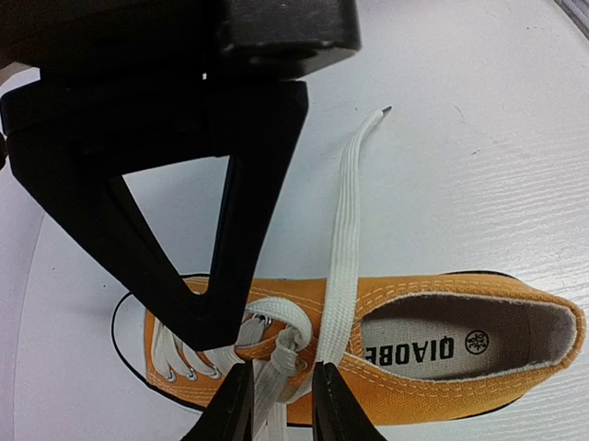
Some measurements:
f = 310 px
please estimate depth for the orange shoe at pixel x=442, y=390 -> About 8.7 centimeters from the camera.
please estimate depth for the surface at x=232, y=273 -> About 8.1 centimeters from the camera.
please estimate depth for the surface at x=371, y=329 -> About 13.9 centimeters from the camera.
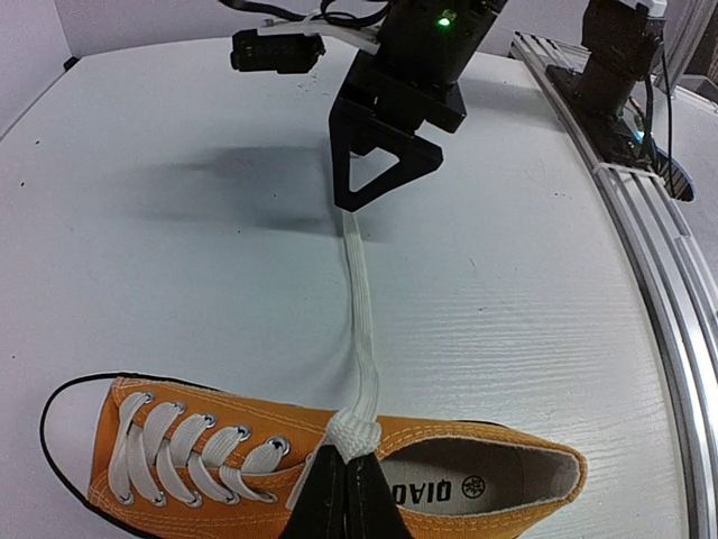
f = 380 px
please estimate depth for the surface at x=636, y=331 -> About 22.3 centimeters from the camera.
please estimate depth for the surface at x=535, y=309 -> About 23.3 centimeters from the camera.
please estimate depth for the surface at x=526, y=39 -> About 48.0 centimeters from the camera.
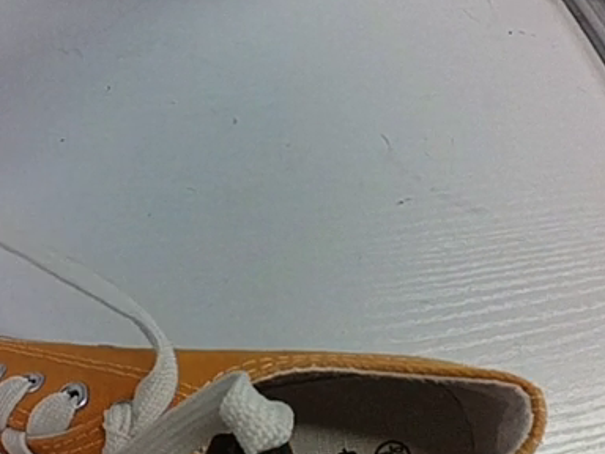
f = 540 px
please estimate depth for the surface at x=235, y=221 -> About 22.7 centimeters from the camera.
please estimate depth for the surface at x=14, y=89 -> About 27.8 centimeters from the camera.
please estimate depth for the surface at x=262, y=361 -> About 13.1 centimeters from the camera.
